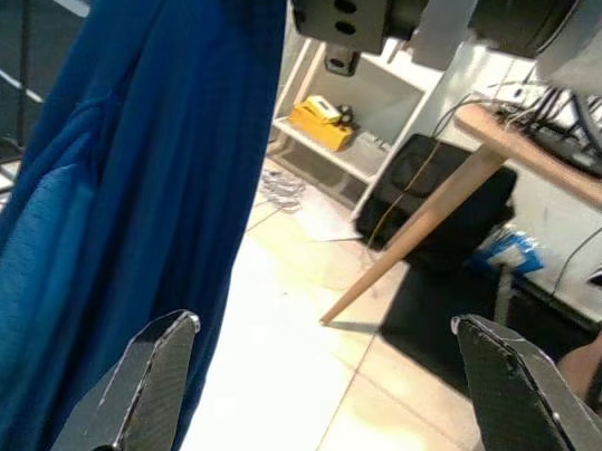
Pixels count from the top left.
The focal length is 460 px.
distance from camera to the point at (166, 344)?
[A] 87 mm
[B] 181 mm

[A] 87 mm

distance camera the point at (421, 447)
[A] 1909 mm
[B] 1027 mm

[B] 1027 mm

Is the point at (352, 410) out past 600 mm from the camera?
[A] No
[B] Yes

[B] Yes

